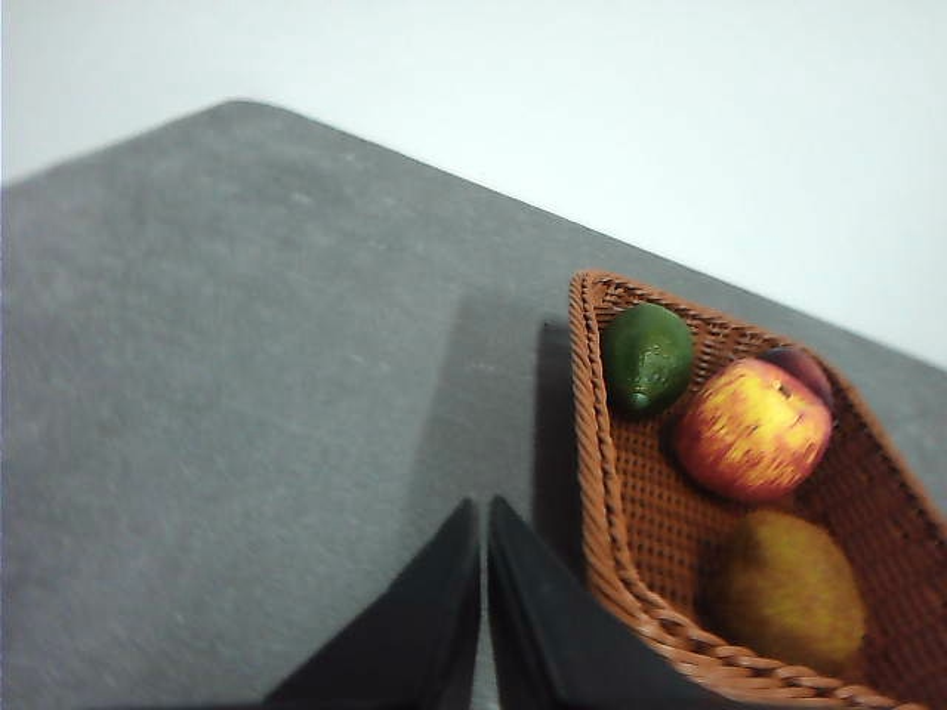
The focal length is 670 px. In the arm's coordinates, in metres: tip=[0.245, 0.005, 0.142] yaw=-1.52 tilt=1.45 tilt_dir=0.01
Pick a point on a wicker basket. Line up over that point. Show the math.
Wicker basket: pixel (653, 528)
Going straight down, the gripper lands: below the image
Offset right in the image ≈ 0.125 m
Offset up in the image ≈ 0.154 m
Image right, in the arm's axes = (cos(yaw), sin(yaw)) = (cos(-1.52), sin(-1.52)) = (0.051, -0.999)
Image up, in the arm's axes = (-sin(yaw), cos(yaw)) = (0.999, 0.051)
Move = offset right × image right + offset up × image up = 0.125 × (0.051, -0.999) + 0.154 × (0.999, 0.051) = (0.160, -0.117) m
Goal = tip + move = (0.245, 0.005) + (0.160, -0.117) = (0.405, -0.112) m
Distance to move = √(0.160² + (-0.117)²) = 0.198 m
Lined up before moving (within 0.02 m)? 0.198 ≥ 0.02, so no
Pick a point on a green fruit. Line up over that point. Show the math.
Green fruit: pixel (645, 343)
Going straight down, the gripper lands: below the image
Offset right in the image ≈ 0.116 m
Offset up in the image ≈ 0.246 m
Image right, in the arm's axes = (cos(yaw), sin(yaw)) = (cos(-1.52), sin(-1.52)) = (0.051, -0.999)
Image up, in the arm's axes = (-sin(yaw), cos(yaw)) = (0.999, 0.051)
Move = offset right × image right + offset up × image up = 0.116 × (0.051, -0.999) + 0.246 × (0.999, 0.051) = (0.252, -0.103) m
Goal = tip + move = (0.245, 0.005) + (0.252, -0.103) = (0.497, -0.098) m
Distance to move = √(0.252² + (-0.103)²) = 0.272 m
Lined up before moving (within 0.02 m)? 0.272 ≥ 0.02, so no
